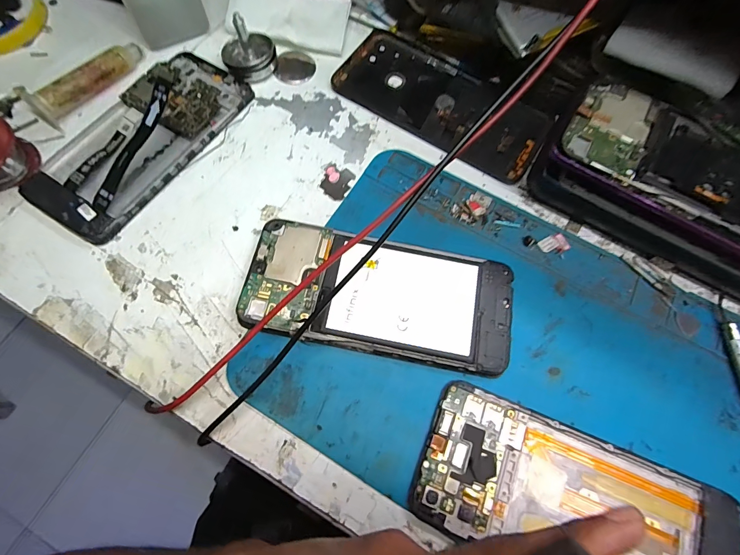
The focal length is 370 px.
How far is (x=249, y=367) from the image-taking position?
0.213m

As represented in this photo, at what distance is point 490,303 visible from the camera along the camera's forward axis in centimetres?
22.3

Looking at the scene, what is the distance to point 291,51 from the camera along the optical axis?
29.7 cm

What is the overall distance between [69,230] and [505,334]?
0.277 metres

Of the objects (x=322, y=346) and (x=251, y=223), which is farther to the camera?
(x=251, y=223)

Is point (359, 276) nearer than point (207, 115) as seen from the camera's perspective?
Yes

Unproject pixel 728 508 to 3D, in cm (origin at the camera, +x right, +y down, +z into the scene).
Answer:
(18.5, 11.9, 19.0)

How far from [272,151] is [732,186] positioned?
282 millimetres

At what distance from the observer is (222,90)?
27.7 centimetres

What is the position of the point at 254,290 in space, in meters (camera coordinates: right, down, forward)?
(-0.069, 0.008, 0.221)

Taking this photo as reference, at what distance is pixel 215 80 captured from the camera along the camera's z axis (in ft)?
0.920

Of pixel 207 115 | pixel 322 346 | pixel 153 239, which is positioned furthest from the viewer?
pixel 207 115

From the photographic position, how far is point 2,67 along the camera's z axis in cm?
28.8

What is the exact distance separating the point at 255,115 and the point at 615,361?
29.5cm

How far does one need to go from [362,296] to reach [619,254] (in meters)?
0.177

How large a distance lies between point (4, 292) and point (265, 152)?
0.594ft

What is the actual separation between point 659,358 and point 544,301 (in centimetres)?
7.5

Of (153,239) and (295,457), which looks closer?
(295,457)

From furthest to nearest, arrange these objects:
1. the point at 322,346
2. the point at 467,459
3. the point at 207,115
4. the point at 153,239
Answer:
1. the point at 207,115
2. the point at 153,239
3. the point at 322,346
4. the point at 467,459

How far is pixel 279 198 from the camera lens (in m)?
0.253

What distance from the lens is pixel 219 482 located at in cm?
49.6

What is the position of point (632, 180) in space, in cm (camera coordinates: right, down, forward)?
(14.8, -5.5, 20.8)

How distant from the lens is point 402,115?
281 mm
